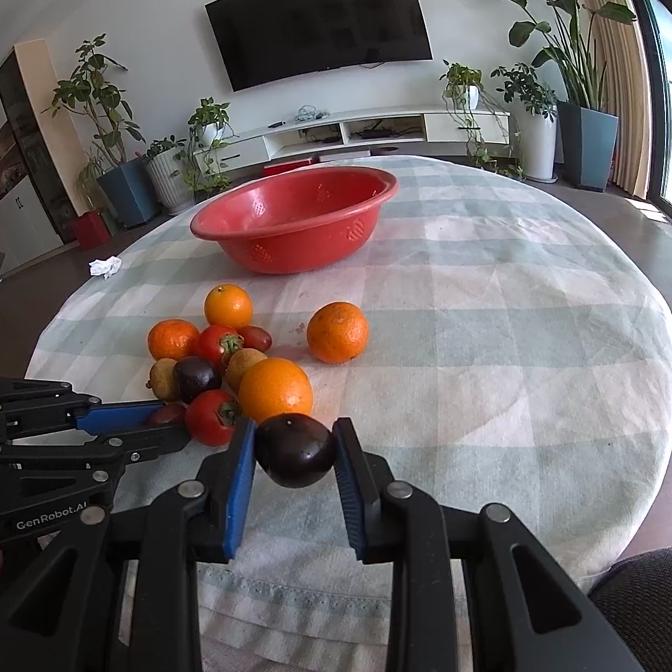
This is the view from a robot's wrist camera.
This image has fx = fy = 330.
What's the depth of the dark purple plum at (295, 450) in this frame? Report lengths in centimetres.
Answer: 10.4 centimetres.
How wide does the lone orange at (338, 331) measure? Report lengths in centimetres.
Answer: 3.8 centimetres.
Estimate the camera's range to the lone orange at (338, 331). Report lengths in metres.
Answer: 0.186 metres.
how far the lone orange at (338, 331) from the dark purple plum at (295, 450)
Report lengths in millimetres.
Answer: 94 millimetres.
